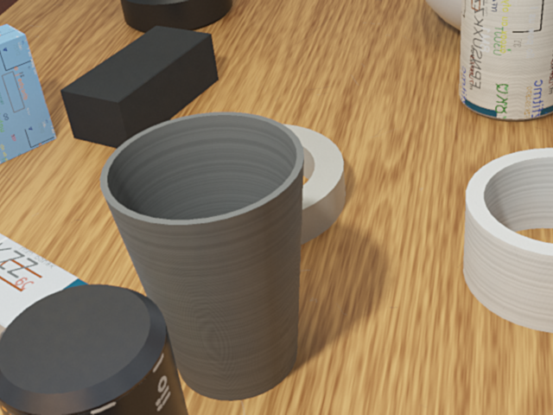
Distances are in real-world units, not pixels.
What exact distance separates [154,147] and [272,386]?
0.126 metres

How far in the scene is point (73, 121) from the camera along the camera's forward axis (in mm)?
598

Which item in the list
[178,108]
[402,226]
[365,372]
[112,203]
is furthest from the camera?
[178,108]

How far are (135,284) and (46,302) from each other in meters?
0.214

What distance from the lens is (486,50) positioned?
540mm

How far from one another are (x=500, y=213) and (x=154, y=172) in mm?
197

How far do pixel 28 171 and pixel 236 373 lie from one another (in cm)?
27.8

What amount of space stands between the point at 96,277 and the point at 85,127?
160 mm

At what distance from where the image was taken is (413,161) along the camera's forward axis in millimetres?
537

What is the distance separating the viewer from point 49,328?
242 millimetres

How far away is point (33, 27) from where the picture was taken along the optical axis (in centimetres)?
80.1

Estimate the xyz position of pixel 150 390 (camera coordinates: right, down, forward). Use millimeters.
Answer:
(-36, 52, 232)

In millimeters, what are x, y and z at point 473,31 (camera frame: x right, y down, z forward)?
(130, -116, 542)

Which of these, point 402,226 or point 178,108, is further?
point 178,108

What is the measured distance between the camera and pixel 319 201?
47.2 centimetres

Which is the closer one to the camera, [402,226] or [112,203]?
[112,203]

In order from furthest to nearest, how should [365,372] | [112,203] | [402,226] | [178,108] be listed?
[178,108], [402,226], [365,372], [112,203]

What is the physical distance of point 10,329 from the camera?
24.3 cm

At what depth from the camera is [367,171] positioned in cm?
53.3

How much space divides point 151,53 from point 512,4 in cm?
26.6

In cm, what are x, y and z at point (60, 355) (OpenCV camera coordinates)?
(-6.2, 4.2, 23.2)

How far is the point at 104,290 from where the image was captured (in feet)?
0.831
